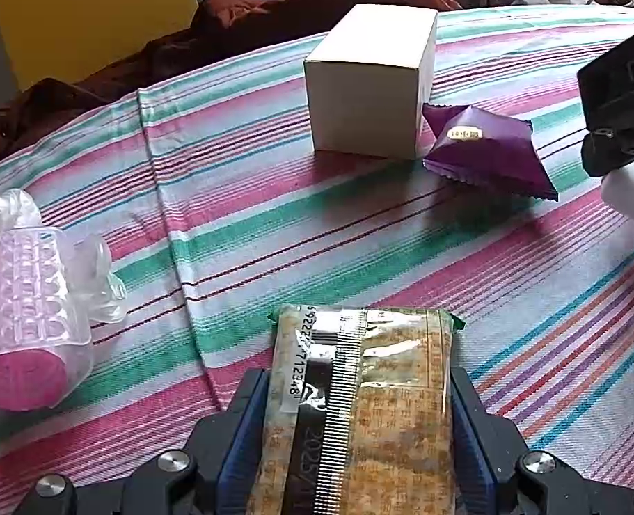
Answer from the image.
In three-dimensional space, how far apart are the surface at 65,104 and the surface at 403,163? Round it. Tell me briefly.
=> About 48 centimetres apart.
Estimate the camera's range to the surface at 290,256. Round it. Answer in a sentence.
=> It's roughly 16 centimetres from the lens.
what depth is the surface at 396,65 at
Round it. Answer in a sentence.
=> It's about 16 centimetres away.
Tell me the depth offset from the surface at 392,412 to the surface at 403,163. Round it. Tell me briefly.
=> Around 10 centimetres deeper.
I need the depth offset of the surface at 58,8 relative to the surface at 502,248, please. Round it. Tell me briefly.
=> Around 42 centimetres, I think.
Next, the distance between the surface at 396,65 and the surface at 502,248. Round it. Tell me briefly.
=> About 9 centimetres, straight-line.
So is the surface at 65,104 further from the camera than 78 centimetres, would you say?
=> No
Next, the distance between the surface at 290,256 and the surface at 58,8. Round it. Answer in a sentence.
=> I'd say 77 centimetres.
